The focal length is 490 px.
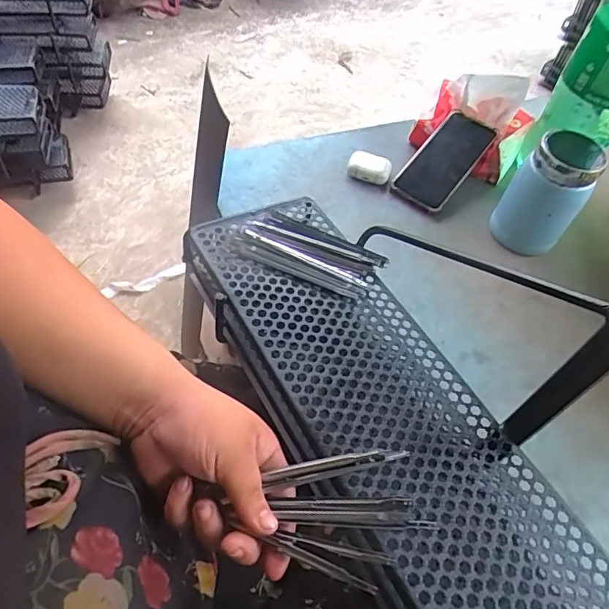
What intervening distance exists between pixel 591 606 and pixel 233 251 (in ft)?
1.28

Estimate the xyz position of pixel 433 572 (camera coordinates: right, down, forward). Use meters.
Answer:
(0.086, 0.177, 0.325)

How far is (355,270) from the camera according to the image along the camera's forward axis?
0.47 meters

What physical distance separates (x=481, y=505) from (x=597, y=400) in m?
0.23

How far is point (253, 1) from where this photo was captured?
5.671 ft

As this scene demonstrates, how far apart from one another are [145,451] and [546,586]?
0.932ft

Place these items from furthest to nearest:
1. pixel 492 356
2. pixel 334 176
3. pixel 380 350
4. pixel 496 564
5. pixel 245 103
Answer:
pixel 245 103, pixel 334 176, pixel 492 356, pixel 380 350, pixel 496 564

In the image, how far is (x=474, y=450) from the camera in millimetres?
384

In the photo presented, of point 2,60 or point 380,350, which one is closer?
point 380,350

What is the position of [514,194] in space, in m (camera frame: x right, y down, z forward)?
(0.263, -0.138, 0.615)

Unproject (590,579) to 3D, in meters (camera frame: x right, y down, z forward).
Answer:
(0.195, 0.188, 0.335)

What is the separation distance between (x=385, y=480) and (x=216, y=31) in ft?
5.36

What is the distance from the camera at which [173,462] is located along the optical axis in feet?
1.06

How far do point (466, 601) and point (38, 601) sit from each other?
25.2 cm

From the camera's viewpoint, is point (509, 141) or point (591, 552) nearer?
point (591, 552)

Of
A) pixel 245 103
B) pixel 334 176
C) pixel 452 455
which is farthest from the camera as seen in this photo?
pixel 245 103

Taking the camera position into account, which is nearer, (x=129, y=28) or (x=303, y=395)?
(x=303, y=395)

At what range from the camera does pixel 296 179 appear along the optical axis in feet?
2.18

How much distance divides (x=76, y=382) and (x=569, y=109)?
0.63 meters

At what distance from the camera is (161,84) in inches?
56.34

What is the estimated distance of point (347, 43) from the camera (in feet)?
5.28

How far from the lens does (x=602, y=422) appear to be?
490 millimetres

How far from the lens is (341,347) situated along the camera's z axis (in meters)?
0.42
